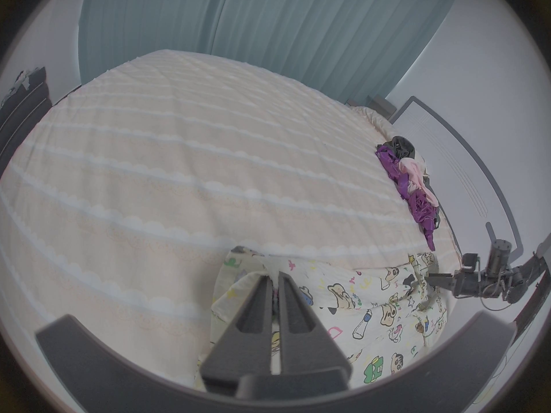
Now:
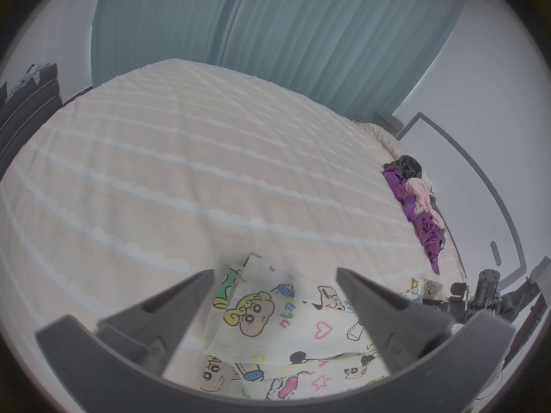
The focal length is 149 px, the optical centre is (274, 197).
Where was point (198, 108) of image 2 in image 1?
[191, 93]
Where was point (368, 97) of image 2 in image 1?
[361, 81]
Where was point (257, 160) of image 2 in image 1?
[251, 138]
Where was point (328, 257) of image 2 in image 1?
[322, 225]
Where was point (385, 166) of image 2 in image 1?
[378, 146]
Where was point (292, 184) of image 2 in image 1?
[285, 159]
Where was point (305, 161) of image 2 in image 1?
[297, 139]
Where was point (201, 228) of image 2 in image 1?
[198, 198]
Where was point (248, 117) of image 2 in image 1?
[240, 100]
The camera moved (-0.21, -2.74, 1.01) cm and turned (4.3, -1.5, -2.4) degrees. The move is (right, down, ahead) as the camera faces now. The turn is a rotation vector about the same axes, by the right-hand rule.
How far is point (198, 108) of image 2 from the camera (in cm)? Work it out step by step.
Same point in image 1: (191, 93)
Lens distortion: too large to triangulate
Estimated depth ≈ 33.5 cm
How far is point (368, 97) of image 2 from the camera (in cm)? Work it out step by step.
Same point in image 1: (361, 81)
Lens distortion: too large to triangulate
Estimated depth ≈ 115.3 cm
